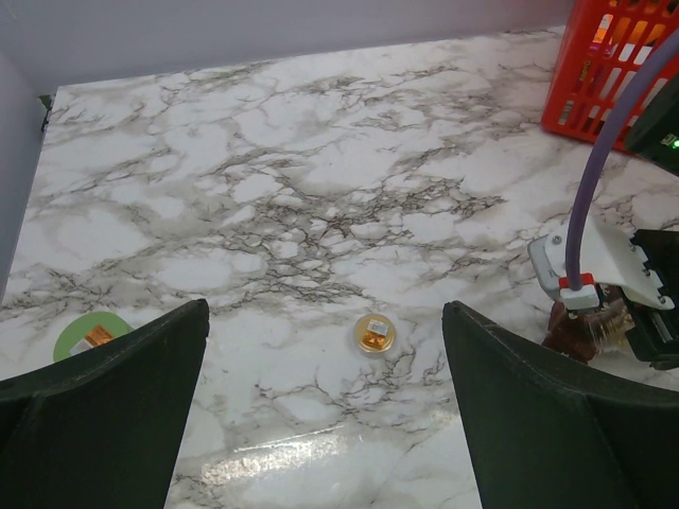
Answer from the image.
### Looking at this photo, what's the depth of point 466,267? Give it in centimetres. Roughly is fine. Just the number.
43

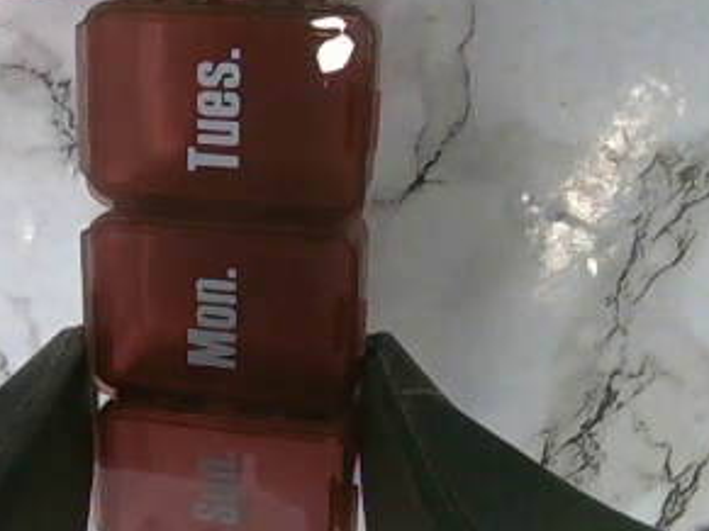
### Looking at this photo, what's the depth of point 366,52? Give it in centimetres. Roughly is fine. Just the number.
12

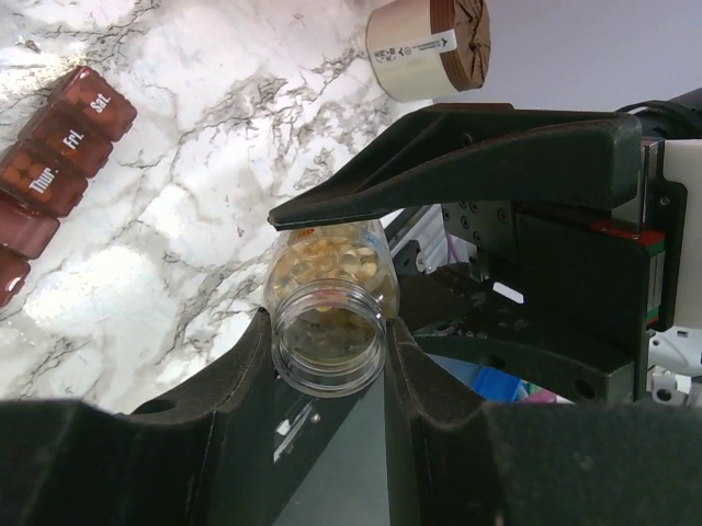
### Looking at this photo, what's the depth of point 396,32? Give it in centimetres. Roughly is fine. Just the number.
48

